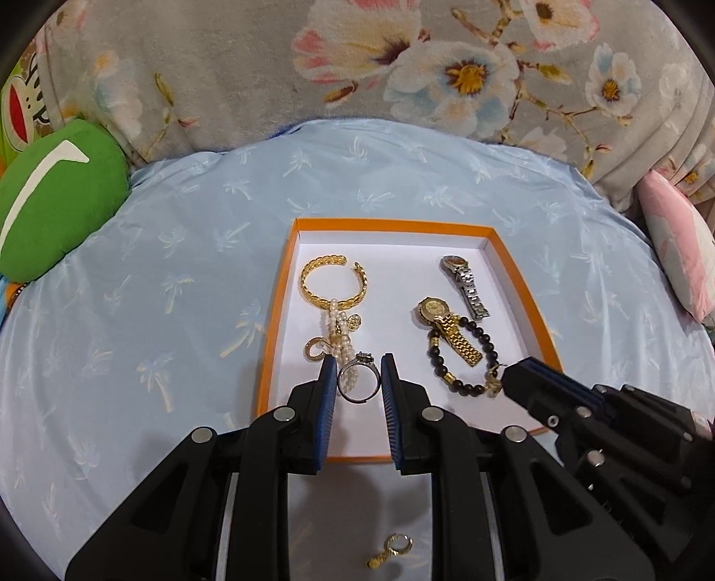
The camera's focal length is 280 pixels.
Do you think pixel (244, 105) or pixel (439, 267) is closer to the camera?
Pixel (439, 267).
how far away is the silver watch @ (463, 282) from the pale blue cloth @ (179, 277)
10.7 inches.
Which one is deeper in the image, the pale blue cloth @ (179, 277) or the orange tray @ (268, 344)?
The pale blue cloth.
